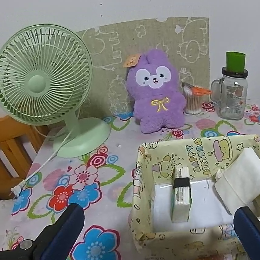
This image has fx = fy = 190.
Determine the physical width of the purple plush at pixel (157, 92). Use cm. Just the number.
13.3
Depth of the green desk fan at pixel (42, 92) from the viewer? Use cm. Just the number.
28.4
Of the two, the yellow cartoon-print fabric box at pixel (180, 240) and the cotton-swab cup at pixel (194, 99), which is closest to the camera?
yellow cartoon-print fabric box
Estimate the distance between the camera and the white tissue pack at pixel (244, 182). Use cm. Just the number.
24.6
